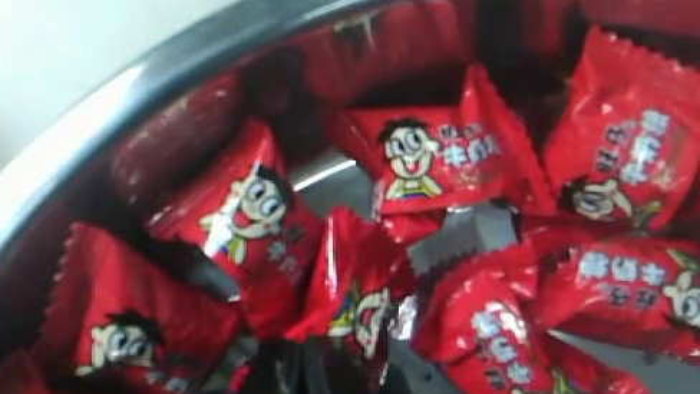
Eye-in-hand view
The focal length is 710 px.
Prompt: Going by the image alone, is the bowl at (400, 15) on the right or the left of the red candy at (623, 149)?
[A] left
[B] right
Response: A

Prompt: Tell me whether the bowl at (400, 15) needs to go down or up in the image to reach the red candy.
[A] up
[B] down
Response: B

